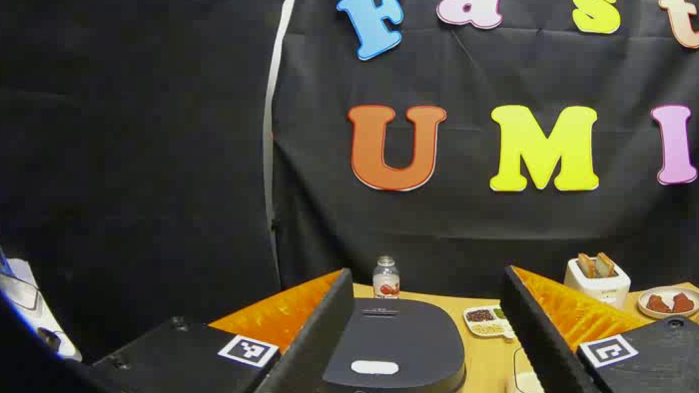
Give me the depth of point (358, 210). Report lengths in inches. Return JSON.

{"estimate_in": 41}

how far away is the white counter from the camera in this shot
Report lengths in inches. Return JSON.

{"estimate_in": null}

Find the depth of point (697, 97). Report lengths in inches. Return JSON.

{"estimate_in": 20}

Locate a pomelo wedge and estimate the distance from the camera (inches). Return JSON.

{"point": null, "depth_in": null}

